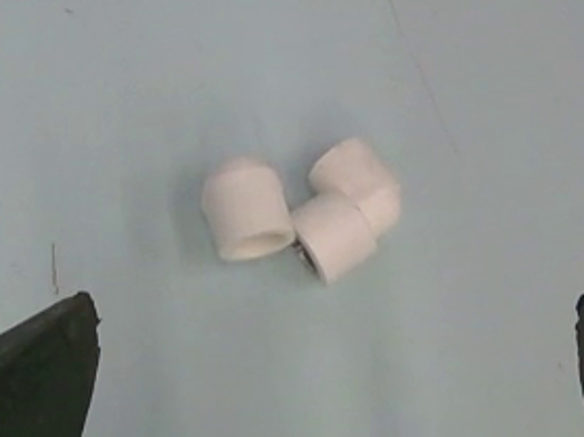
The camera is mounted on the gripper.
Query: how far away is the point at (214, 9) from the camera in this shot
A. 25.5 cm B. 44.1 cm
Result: B.
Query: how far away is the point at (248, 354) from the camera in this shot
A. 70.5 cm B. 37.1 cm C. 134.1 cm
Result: B.
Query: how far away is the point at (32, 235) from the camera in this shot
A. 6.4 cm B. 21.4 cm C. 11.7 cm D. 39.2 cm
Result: D.
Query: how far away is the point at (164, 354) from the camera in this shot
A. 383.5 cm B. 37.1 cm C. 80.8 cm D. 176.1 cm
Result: B.
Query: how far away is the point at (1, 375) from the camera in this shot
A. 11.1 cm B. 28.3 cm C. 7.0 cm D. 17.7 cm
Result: A.
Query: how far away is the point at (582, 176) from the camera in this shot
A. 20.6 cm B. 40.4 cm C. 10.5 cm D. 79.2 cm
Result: B.
